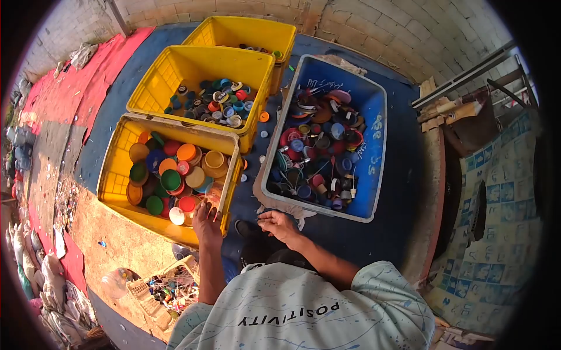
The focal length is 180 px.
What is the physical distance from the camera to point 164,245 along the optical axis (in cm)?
127.7

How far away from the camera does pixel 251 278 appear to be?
0.362 m

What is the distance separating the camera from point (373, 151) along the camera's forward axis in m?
0.683

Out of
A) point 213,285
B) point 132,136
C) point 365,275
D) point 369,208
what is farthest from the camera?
point 132,136

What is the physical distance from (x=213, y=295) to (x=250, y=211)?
3.204 ft

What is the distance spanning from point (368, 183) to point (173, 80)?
117.9cm

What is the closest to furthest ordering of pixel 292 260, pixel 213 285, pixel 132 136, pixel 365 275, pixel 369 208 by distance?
pixel 365 275 → pixel 213 285 → pixel 292 260 → pixel 369 208 → pixel 132 136

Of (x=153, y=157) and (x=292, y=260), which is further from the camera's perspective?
(x=153, y=157)

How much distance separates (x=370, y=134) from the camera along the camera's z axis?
0.740m

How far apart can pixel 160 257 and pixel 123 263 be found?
2.054 ft

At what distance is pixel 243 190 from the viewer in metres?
1.381

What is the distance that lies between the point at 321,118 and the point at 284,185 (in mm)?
383

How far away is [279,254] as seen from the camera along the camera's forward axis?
48.2cm

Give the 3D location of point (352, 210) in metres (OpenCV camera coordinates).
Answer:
(0.340, 0.149, 0.718)

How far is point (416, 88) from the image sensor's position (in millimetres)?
1925

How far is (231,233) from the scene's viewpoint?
1.289 m

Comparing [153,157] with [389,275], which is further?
[153,157]

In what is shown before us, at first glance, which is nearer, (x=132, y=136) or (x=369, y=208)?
(x=369, y=208)

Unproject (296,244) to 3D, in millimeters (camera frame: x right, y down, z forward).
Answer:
(56, 173, 428)

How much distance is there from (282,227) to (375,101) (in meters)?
0.735

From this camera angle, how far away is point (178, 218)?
2.386 ft

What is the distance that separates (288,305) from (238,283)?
15.7 cm

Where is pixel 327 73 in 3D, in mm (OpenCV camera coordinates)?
(250, -489, 727)
